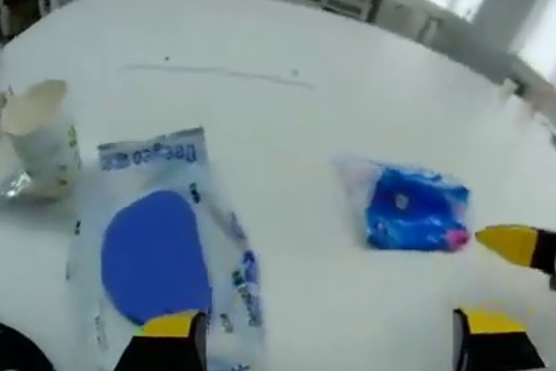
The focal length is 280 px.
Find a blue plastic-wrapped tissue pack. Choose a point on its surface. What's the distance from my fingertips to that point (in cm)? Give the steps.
Where the fingertips would meet: at (315, 303), depth ≈ 12.4 cm
Blue plastic-wrapped tissue pack: at (407, 206), depth ≈ 27.4 cm
Forward = object depth − fingertip depth = 27.4 − 12.4 = 15.0 cm
Right of the fingertips ≈ 8.9 cm
Down from the fingertips ≈ -3.8 cm
Distance = √(forward² + right² + down²) = √(15.0² + 8.9² + (-3.8)²) = 17.9 cm
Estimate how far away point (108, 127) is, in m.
0.228
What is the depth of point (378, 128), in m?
0.378
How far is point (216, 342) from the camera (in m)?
0.152
